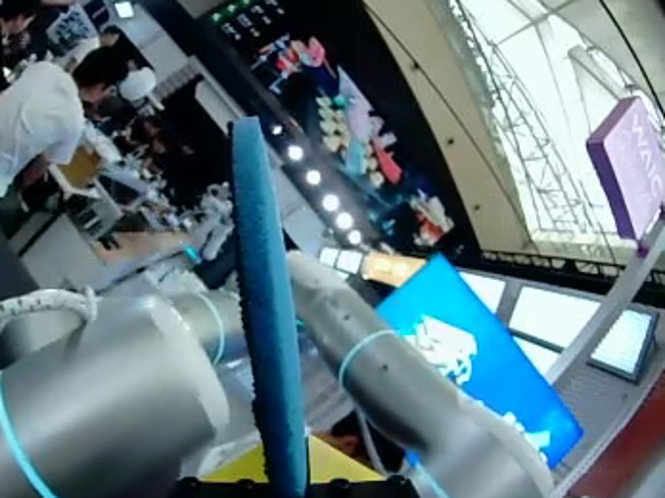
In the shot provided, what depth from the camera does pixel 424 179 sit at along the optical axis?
6974 mm

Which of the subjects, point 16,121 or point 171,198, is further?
point 171,198

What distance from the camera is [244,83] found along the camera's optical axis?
651.8cm

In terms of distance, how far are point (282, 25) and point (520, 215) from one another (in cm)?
506.2

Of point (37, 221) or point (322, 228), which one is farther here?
point (322, 228)

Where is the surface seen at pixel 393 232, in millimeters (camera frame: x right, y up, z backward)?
(1077, 292, -7076)

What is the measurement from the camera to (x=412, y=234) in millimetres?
7066

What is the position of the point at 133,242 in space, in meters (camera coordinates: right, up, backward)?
(-1.641, 0.078, -3.074)

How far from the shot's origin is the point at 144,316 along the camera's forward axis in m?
0.20

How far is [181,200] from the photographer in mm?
5023

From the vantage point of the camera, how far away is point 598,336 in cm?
170.5

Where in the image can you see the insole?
(269, 368)

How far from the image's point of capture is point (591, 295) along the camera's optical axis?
10.005 feet

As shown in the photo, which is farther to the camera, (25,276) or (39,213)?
(39,213)

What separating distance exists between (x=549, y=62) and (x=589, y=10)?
41.75 inches

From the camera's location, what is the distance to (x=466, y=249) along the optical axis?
274.16 inches

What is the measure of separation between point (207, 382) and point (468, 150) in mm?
6707

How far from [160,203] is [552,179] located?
516.0 centimetres
